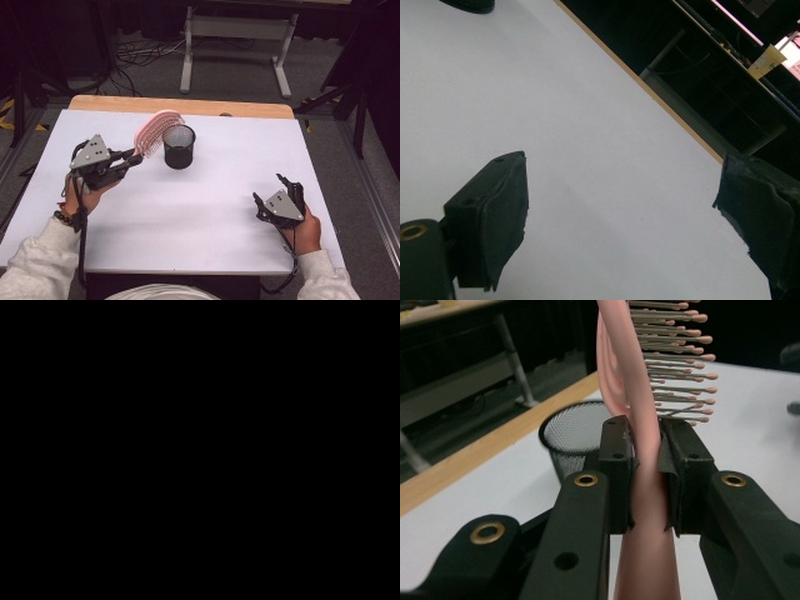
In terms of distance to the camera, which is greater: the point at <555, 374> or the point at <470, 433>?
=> point at <555, 374>
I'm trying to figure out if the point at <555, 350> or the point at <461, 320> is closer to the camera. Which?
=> point at <461, 320>
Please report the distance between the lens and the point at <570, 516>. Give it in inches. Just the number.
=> 2.5
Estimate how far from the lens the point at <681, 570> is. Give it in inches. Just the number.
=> 9.2
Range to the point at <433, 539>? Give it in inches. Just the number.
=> 12.2
